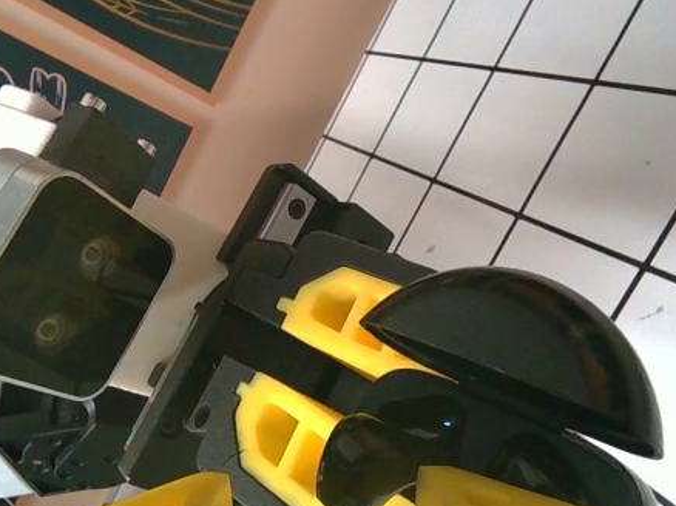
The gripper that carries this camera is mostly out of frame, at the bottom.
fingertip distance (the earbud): 0.4 in
